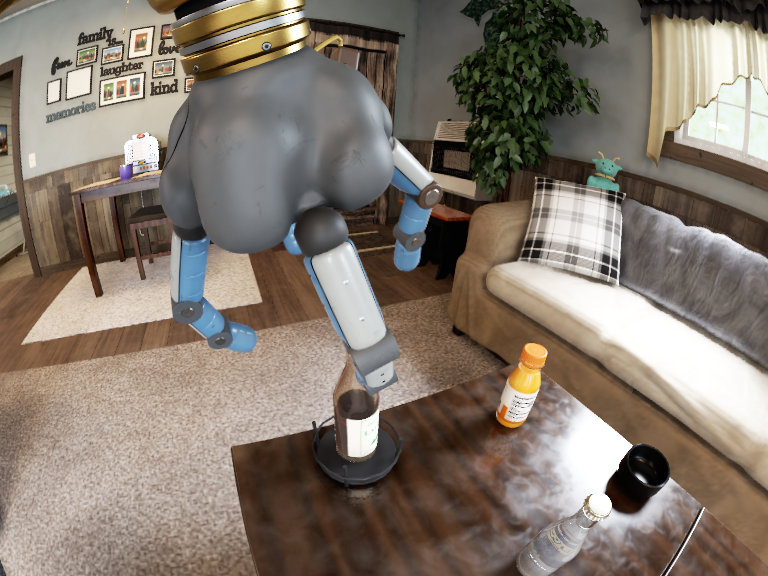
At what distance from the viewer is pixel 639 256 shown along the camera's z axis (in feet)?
3.569

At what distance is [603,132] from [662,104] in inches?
17.51

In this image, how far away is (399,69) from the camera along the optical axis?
283.7 centimetres

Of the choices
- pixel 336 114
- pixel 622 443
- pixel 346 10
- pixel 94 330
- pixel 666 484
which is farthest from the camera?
pixel 346 10

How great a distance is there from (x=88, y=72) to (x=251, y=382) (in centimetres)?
297.0

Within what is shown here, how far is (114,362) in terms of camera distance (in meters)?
1.155

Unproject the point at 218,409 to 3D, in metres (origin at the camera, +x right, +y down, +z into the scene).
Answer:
(-0.611, 0.448, 1.041)

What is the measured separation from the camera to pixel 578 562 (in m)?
0.263

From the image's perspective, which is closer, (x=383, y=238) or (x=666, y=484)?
(x=666, y=484)

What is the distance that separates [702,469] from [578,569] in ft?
2.359

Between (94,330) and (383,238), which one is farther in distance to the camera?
(383,238)

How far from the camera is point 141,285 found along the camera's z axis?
6.163 ft

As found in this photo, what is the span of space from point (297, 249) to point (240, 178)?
19.3 cm

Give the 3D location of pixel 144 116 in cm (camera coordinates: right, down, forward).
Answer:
(-203.3, -145.6, 197.3)

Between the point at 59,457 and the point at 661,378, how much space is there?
196.3 cm

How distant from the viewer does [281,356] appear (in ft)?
4.493

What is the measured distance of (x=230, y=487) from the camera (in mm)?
764

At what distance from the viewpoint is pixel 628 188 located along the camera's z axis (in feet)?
4.565

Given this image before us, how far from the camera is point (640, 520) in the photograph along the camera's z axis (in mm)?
292

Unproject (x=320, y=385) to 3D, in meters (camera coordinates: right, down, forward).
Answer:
(-0.249, 0.382, 1.225)

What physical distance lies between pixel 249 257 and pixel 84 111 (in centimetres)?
210.2

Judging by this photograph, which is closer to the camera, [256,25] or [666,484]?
[256,25]

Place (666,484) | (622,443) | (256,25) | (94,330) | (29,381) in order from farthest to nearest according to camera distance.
(94,330)
(29,381)
(622,443)
(666,484)
(256,25)
